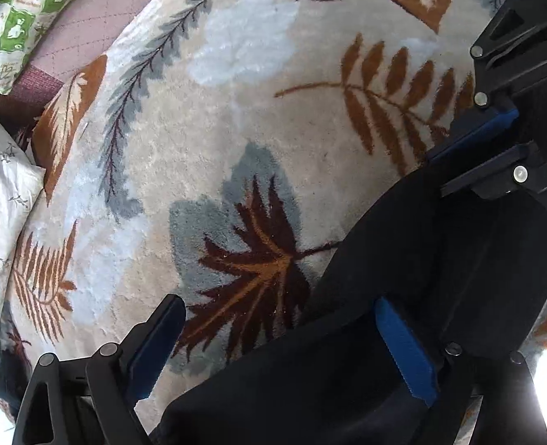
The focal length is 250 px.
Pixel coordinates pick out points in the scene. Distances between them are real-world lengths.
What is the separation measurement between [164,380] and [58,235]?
17.4 centimetres

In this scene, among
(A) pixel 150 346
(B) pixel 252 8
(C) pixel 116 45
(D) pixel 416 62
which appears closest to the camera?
(A) pixel 150 346

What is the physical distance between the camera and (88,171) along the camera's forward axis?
18.3 cm

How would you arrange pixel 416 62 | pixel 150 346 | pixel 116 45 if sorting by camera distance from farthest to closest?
pixel 116 45 → pixel 416 62 → pixel 150 346

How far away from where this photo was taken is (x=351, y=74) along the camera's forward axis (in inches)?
5.65

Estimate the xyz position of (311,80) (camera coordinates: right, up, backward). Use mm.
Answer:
(24, 93, -147)

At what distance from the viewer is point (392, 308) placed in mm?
97

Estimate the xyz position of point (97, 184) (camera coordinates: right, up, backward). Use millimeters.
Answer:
(-150, 33, -179)

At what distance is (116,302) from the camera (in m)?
0.164

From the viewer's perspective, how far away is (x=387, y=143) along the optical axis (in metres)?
0.137

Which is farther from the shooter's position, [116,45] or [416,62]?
[116,45]

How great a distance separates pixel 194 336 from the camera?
0.148 m

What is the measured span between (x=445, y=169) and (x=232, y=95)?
0.143 metres

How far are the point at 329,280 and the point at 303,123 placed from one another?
0.303 feet

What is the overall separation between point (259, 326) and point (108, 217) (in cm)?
14.2

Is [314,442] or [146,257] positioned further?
[146,257]

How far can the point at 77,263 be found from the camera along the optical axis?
0.177 meters

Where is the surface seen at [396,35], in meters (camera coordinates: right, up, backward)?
(0.092, 0.142, -0.138)

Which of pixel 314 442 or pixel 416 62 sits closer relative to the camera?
pixel 314 442

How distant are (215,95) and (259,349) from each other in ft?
0.545

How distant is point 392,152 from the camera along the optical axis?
0.136m

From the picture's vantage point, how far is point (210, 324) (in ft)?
0.482

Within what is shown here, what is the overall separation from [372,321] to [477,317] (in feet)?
0.223
